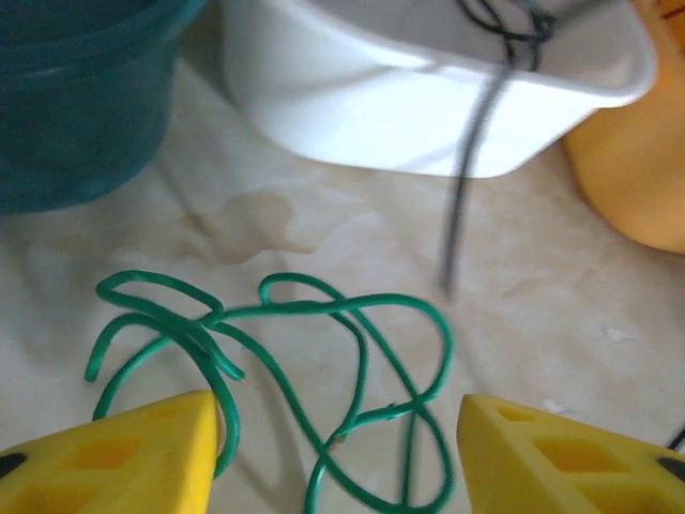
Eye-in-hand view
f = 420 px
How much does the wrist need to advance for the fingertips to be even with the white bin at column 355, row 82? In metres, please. 0.058 m
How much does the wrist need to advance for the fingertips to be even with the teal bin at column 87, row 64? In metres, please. 0.012 m
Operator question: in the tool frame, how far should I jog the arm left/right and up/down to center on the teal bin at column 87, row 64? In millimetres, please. Left: 45 mm and up: 71 mm
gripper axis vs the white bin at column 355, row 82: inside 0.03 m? No
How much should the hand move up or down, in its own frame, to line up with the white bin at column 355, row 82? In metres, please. Up: 0.065 m
